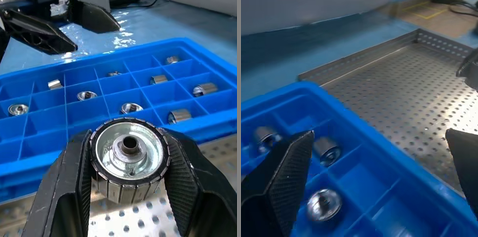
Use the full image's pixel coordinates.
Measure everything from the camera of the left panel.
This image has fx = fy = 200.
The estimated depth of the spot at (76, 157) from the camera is 0.070 meters.
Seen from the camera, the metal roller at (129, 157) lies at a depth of 0.080 meters.
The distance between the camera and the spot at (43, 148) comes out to 0.237 meters.
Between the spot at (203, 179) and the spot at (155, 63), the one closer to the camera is the spot at (203, 179).
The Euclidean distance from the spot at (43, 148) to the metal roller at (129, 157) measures 0.187 meters.
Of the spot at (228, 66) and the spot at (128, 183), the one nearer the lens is the spot at (128, 183).
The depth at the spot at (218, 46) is 0.466 meters.
